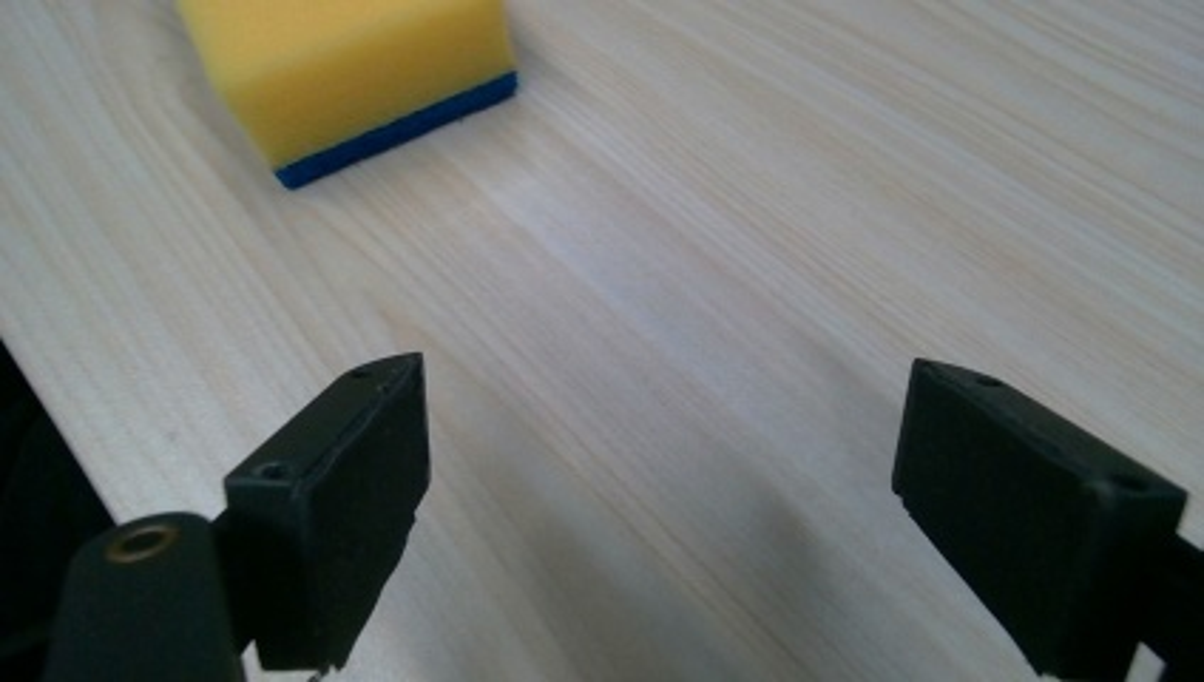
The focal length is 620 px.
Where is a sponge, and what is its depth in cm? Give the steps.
Position in the image: (339, 75)
Edges: (220, 93), (512, 93)
Apparent size = 512 - 220 = 292 px
Real size ~ 7.1 cm
Distance from the camera = focal length * real size / apparent size = 620 * 7.1 / 292 = 15.1 cm
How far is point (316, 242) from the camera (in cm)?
15.4
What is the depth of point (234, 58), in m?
0.134
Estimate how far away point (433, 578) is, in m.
0.120
